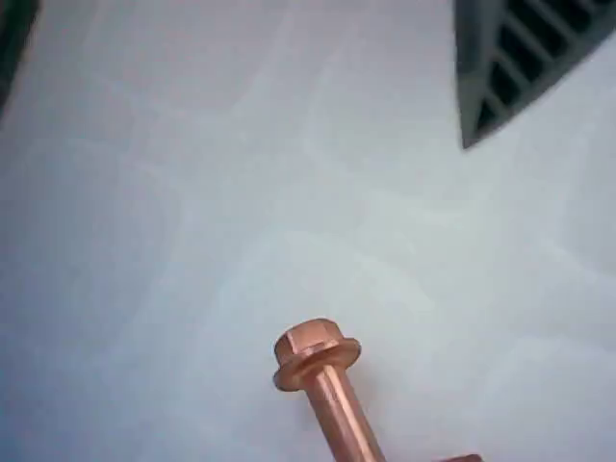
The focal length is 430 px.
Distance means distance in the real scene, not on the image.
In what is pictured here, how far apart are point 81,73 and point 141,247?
0.299ft

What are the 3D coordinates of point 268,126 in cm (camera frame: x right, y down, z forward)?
(-2.0, -5.3, 22.3)

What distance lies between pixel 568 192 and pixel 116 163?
0.240 meters

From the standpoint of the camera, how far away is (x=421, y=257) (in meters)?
0.241

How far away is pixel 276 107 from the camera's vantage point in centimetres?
22.1

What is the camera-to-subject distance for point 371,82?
220 mm

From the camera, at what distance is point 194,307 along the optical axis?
0.243 meters

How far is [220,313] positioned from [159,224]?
0.194ft

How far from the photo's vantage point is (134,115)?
219mm

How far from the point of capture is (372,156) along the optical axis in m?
0.228

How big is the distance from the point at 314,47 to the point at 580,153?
0.495 feet

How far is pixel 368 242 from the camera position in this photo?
0.238 m

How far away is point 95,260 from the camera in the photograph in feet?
0.772

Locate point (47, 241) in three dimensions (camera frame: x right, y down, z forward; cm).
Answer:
(-13.8, 0.6, 23.2)

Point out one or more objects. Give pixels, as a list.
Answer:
- bolt (317, 371)
